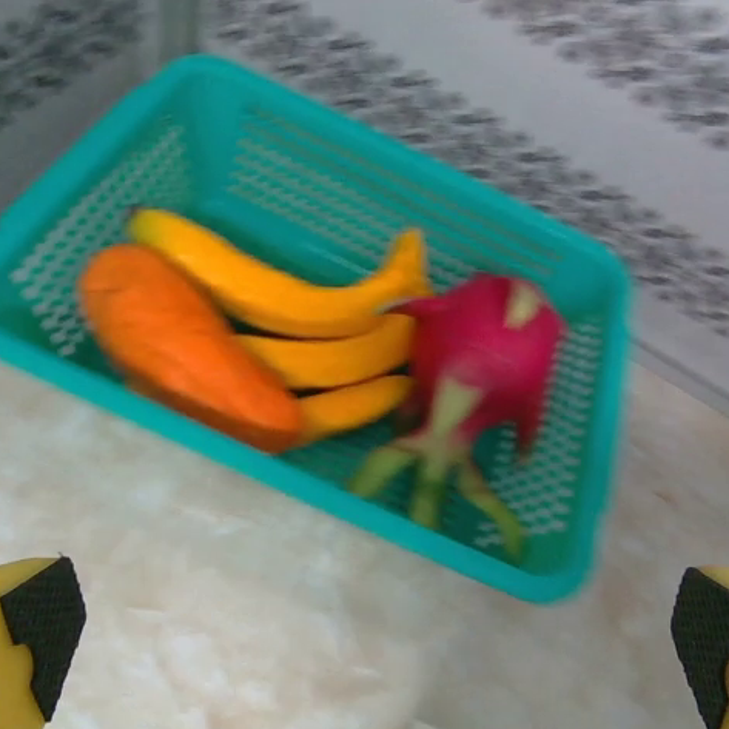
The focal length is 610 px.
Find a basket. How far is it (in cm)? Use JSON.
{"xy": [210, 142], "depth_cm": 44.4}
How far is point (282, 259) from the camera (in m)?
0.482
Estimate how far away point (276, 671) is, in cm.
34.2
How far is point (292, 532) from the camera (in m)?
0.382
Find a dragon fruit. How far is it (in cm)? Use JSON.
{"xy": [487, 336], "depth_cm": 37.1}
